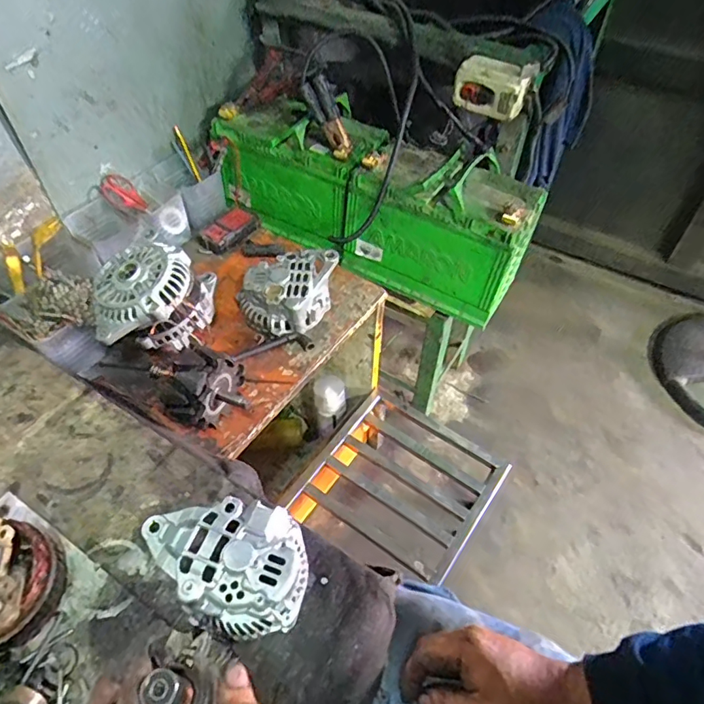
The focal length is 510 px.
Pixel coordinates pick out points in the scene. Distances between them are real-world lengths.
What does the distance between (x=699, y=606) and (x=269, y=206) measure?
1.164 m

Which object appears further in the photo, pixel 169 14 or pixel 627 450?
pixel 627 450

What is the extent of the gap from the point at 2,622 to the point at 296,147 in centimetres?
77.2

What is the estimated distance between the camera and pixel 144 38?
2.726 feet

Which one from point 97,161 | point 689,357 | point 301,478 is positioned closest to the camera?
point 97,161

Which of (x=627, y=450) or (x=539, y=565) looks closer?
(x=539, y=565)

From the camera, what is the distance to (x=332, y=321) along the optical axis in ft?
2.730

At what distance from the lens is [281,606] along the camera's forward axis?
47.0 centimetres

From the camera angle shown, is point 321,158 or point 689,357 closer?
point 321,158

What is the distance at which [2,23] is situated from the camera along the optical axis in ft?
2.152

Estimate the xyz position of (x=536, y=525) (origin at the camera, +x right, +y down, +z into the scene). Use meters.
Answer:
(0.396, 0.372, 1.103)

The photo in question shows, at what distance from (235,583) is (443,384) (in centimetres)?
93.7

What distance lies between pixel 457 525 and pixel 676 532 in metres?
0.574

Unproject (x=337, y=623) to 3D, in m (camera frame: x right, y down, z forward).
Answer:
(-0.013, 0.258, 0.487)

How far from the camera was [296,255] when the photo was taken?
2.728ft

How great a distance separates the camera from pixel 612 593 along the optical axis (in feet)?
3.344

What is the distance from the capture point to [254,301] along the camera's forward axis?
2.597ft

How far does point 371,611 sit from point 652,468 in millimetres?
977

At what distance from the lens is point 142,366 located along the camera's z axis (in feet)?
2.509

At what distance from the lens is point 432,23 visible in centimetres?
84.6

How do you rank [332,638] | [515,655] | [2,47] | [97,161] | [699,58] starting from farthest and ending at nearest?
[699,58]
[97,161]
[2,47]
[332,638]
[515,655]

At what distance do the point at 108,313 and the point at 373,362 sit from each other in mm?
490

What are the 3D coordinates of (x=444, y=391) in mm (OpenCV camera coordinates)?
(235, 100, 1304)
